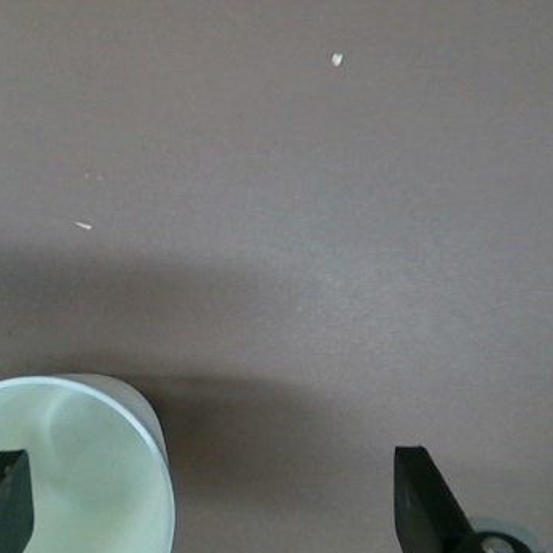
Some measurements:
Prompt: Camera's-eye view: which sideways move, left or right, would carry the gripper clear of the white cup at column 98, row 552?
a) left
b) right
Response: b

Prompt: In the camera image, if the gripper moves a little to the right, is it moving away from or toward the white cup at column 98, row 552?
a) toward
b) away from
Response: b

